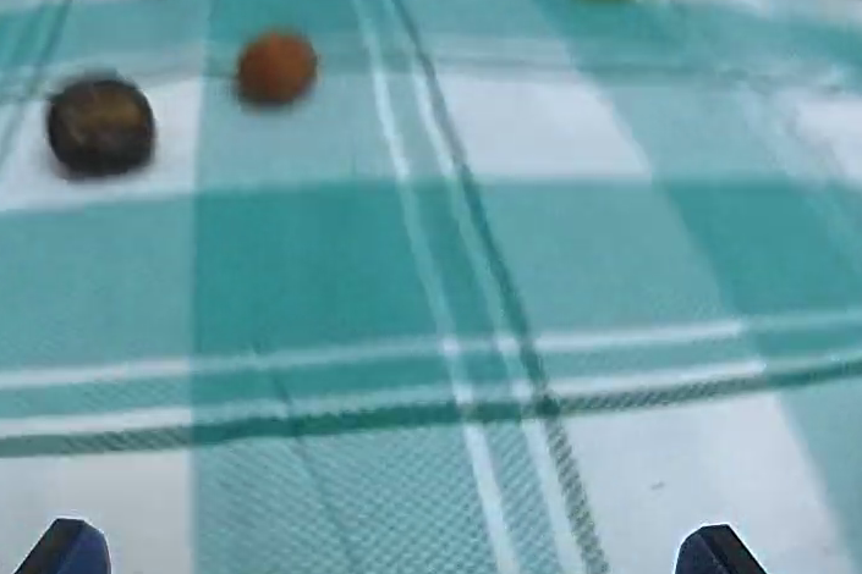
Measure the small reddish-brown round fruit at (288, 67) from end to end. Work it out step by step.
Actual size ≈ 3.1 cm
Edge pixels: (237, 67), (317, 67)
Apparent size = 317 − 237 = 80 px
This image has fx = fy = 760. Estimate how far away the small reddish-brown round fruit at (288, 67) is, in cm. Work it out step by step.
Depth = focal length × actual size / apparent size = 760 × 3.1 / 80 = 29.4 cm
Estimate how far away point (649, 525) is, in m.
0.179
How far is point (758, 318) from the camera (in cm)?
23.0
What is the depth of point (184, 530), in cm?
17.1
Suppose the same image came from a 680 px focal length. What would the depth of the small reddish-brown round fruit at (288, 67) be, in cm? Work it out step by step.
Depth = focal length × actual size / apparent size = 680 × 3.1 / 80 = 26.4 cm
